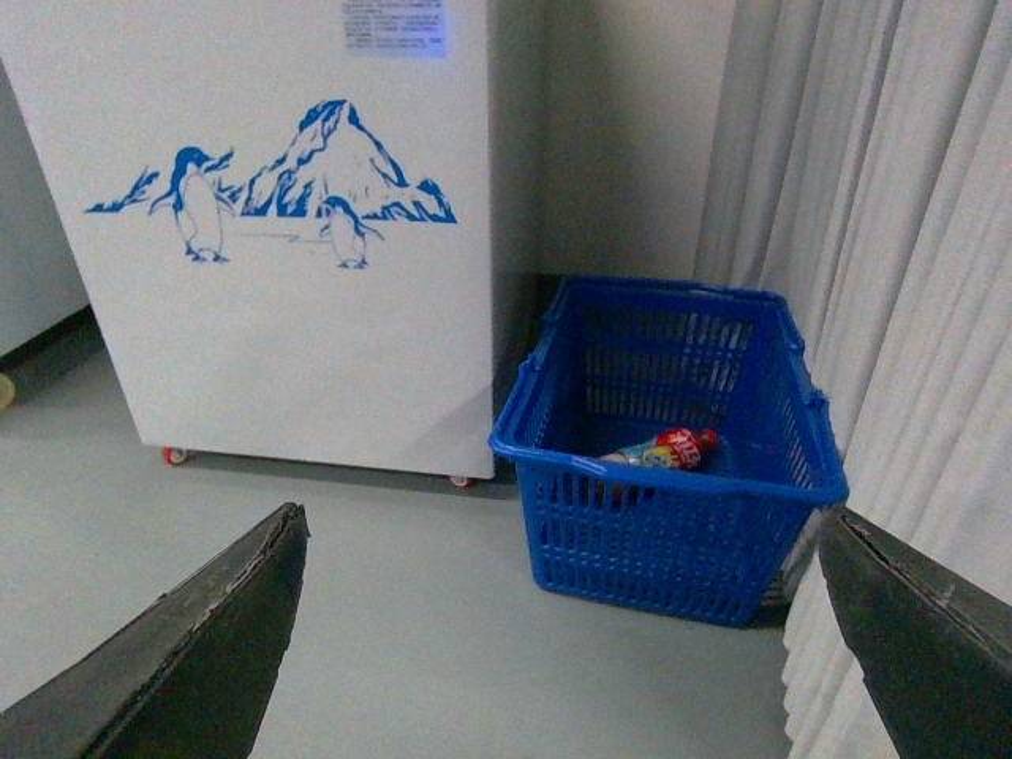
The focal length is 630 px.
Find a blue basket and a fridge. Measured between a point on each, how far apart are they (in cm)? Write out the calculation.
Blue basket: pixel (674, 508), depth: about 64.7 cm
Fridge: pixel (286, 237), depth: about 70.7 cm
Difference across the image: about 51.2 cm
Depth difference = 70.7 - 64.7 = 6.0 cm
Distance = sqrt(difference across the image^2 + depth difference^2) = sqrt(51.2^2 + 6.0^2) = 51.6 cm
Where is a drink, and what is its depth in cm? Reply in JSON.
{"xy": [664, 449], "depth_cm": 87.4}
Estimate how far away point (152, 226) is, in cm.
72.2
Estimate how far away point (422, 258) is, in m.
0.701
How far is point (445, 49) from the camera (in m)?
0.586
